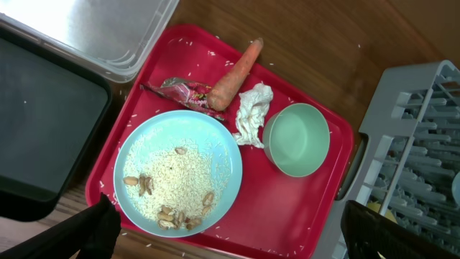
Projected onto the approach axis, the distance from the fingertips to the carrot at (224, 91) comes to 25.7 centimeters.
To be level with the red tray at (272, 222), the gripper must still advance 23.0 centimeters.
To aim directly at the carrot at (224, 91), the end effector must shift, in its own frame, down.
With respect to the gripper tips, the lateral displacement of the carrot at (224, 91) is 0.8 centimeters to the left.
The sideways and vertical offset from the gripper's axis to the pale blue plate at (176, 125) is 7.9 centimeters to the left and 7.2 centimeters down.
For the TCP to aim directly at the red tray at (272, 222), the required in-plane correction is 7.4 centimeters to the right and 25.9 centimeters down.
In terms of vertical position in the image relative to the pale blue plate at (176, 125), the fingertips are further down.
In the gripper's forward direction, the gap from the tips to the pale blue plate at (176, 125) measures 23.9 centimeters.
